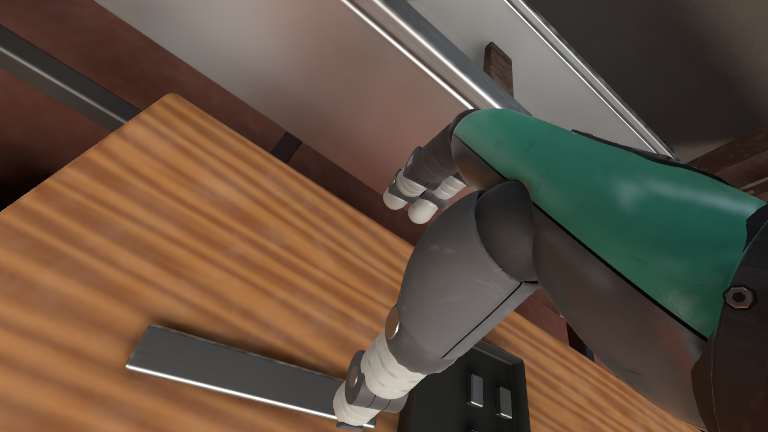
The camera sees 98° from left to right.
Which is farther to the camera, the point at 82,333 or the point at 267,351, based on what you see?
the point at 267,351

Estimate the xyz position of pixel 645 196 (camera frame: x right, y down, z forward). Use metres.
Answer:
(0.054, -0.004, 0.068)

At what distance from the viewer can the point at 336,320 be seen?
36.0 cm

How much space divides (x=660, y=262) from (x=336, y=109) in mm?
652

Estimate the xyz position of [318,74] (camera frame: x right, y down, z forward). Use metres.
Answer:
(-0.121, -0.261, 0.613)

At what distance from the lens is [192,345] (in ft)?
0.883

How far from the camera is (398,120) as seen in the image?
643 millimetres

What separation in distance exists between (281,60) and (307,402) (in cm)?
56.2

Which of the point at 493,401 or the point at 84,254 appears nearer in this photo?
the point at 84,254

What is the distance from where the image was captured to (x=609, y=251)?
67 mm

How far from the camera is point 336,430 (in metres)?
0.308

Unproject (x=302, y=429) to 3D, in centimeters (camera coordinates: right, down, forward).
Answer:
(-7.2, 18.8, 29.3)

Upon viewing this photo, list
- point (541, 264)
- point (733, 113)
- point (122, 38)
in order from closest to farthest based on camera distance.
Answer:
point (541, 264) < point (122, 38) < point (733, 113)

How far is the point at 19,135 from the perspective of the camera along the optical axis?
939 millimetres

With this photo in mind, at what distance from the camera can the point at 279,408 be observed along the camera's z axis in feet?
0.955

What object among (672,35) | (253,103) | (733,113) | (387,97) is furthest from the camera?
(733,113)

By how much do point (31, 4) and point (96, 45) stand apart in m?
0.210

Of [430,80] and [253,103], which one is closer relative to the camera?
[430,80]

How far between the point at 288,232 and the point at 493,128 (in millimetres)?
301

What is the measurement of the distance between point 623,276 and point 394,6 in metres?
0.557

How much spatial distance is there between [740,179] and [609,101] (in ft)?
6.951

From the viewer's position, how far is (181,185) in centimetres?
33.5

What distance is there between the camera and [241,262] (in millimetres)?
332
